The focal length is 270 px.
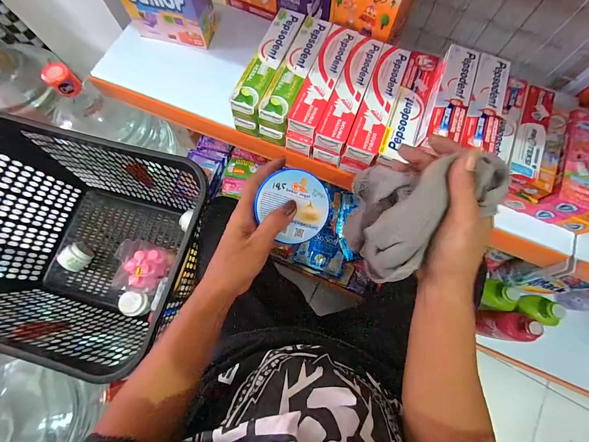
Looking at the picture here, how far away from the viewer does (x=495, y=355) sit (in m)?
1.014

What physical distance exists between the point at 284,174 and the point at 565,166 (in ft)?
1.360

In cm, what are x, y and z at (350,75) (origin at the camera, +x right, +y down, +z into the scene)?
(8.6, -22.4, 42.2)

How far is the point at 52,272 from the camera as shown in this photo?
79.5 centimetres

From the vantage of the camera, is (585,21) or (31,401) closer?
(585,21)

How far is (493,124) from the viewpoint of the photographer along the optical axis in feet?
1.184

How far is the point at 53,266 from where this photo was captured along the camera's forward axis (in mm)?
792

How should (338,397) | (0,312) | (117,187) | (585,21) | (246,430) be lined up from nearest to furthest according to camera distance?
(246,430), (338,397), (585,21), (0,312), (117,187)

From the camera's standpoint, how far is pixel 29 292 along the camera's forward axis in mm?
732

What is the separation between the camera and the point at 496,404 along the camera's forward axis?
105.9 cm

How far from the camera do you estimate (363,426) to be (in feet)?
0.912

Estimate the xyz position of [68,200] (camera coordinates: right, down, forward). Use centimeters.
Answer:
(-67.2, -6.2, 81.4)

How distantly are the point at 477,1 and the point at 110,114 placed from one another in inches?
33.69

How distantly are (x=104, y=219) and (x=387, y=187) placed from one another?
877mm

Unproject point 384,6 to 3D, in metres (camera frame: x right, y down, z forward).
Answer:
(0.139, -0.330, 0.422)

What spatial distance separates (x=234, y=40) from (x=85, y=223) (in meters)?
0.676

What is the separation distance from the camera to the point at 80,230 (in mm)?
816

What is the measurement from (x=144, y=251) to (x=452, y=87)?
0.728m

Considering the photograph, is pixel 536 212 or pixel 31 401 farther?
pixel 31 401

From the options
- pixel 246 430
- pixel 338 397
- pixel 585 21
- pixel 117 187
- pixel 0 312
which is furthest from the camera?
pixel 117 187

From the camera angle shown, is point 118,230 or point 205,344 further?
point 118,230

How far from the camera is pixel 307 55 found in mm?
432

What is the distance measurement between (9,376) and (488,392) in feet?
4.927
